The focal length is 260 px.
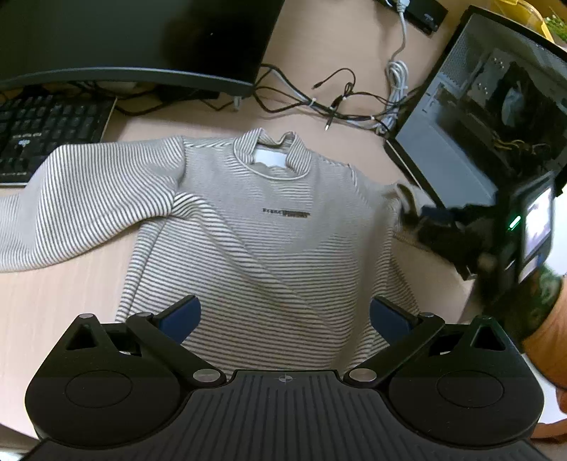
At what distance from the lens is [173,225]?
0.760ft

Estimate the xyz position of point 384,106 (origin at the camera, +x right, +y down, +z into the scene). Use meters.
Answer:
(0.234, -0.298, 0.532)

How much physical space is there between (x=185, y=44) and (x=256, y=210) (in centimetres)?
20.3

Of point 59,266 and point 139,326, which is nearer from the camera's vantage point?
point 139,326

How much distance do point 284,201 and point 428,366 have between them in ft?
0.853

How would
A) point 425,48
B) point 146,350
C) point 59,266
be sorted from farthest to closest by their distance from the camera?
point 425,48 → point 59,266 → point 146,350

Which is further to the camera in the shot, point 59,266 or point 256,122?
point 256,122

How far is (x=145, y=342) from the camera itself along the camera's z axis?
73 millimetres

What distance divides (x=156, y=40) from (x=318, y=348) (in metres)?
0.342

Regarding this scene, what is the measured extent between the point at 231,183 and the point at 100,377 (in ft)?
0.849

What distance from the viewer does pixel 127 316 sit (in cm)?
16.9

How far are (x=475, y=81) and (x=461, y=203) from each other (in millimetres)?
232

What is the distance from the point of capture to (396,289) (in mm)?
283

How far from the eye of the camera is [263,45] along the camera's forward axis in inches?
9.19

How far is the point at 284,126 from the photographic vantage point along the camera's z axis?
17.54 inches

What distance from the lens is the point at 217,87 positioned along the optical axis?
0.841 ft

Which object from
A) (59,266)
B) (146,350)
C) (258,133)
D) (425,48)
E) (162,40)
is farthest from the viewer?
(425,48)

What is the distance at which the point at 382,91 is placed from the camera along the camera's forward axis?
511 millimetres

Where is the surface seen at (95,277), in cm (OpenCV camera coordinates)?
(-15.6, 3.5, 17.8)

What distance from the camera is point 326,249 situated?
0.933 feet

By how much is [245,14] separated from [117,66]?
15.0cm

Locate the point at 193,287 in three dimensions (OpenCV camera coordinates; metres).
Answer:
(-0.072, 0.042, 0.200)

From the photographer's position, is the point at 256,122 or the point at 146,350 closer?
the point at 146,350
